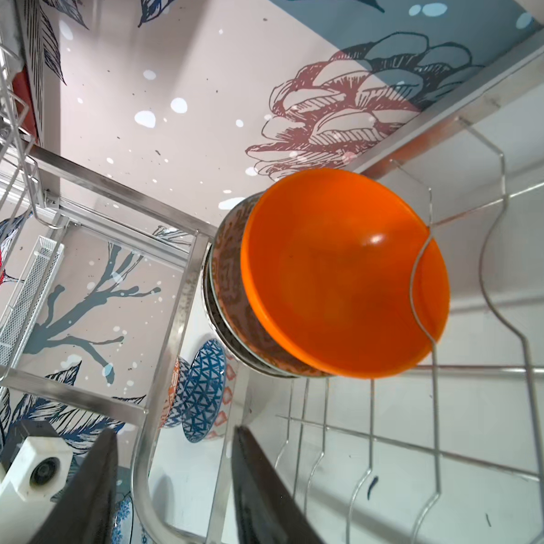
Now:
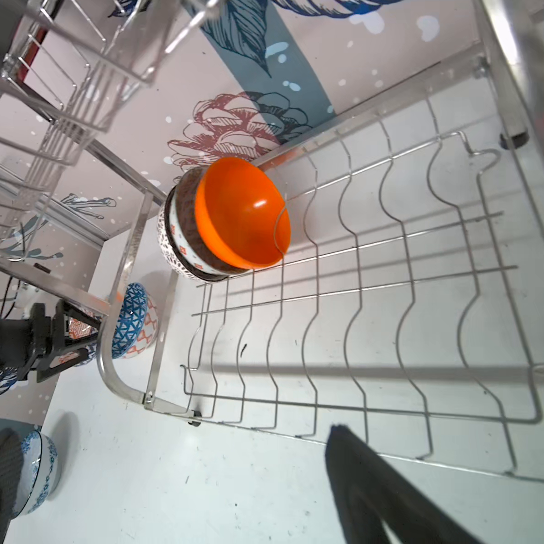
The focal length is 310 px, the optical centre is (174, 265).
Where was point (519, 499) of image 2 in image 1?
out of view
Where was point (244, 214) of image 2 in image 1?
[345, 265]
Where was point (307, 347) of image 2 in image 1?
out of view
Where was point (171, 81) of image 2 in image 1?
[228, 74]
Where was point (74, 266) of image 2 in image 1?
[172, 299]
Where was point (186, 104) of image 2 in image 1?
[258, 97]
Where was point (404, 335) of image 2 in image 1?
out of view
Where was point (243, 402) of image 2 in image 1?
out of view
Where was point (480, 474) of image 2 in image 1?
out of view
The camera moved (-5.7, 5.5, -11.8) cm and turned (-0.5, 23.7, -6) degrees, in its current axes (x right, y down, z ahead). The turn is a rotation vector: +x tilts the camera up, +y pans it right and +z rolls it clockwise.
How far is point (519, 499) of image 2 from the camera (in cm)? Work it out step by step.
In image 1: out of view, so can't triangulate
Depth ≈ 18.0 cm
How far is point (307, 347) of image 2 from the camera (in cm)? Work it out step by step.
In image 1: out of view, so can't triangulate
Depth ≈ 30.8 cm
